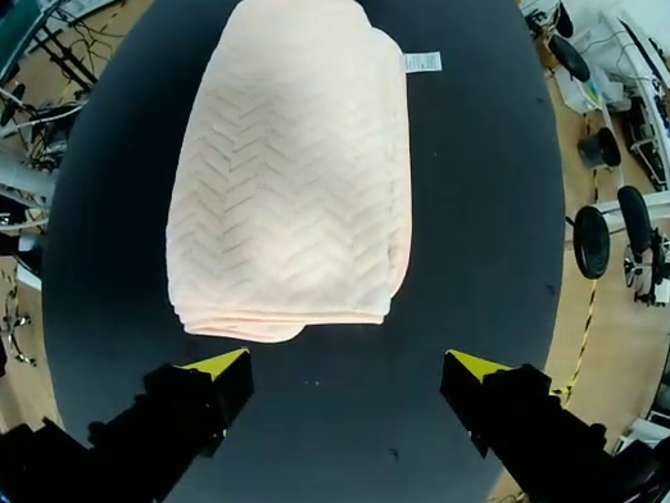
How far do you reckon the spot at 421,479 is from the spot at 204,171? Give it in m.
Somewhere around 0.395 m.

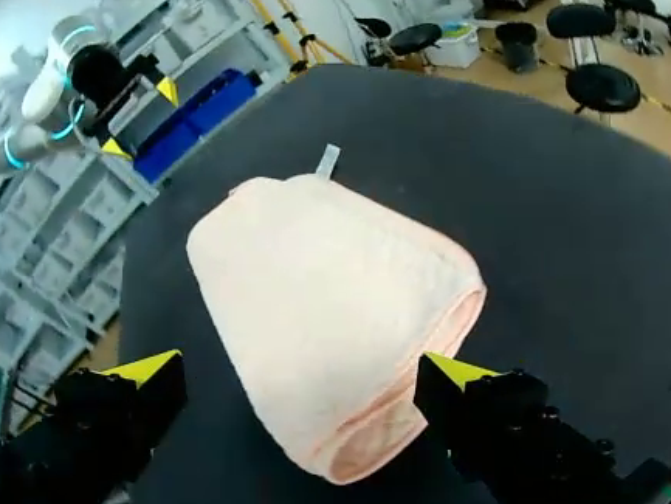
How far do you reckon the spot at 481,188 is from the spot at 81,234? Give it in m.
Somewhere around 2.433 m.

